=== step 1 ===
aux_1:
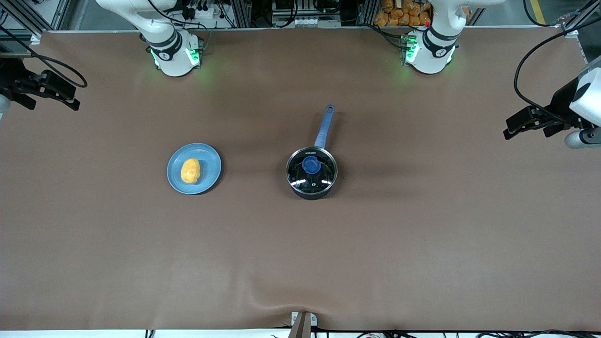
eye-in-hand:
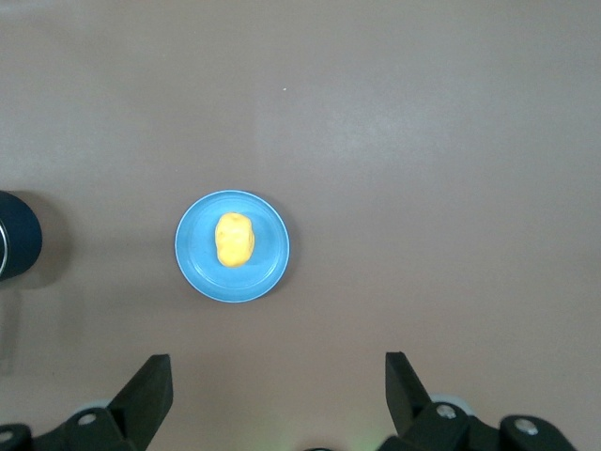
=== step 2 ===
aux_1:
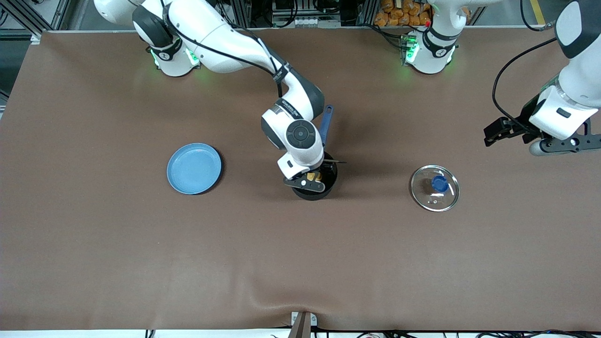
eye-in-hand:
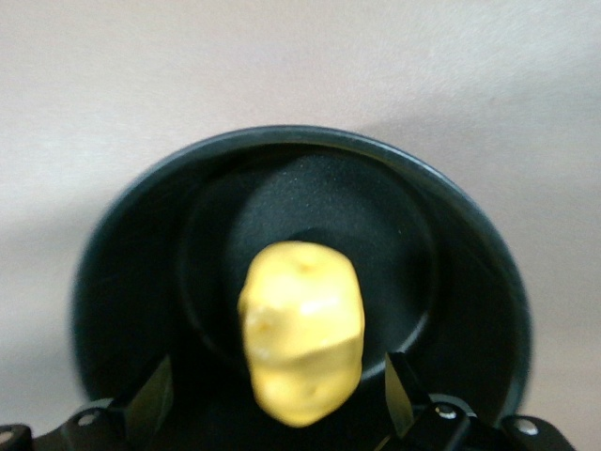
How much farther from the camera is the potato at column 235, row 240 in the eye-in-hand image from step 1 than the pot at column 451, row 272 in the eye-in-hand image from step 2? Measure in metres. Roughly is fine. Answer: 0.39 m.
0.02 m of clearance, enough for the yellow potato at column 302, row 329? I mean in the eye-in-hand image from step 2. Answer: No.
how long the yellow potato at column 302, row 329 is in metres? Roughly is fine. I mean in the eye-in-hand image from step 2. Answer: 0.09 m.
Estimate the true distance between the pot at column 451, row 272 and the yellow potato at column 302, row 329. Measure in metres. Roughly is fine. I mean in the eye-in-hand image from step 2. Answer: 0.09 m.
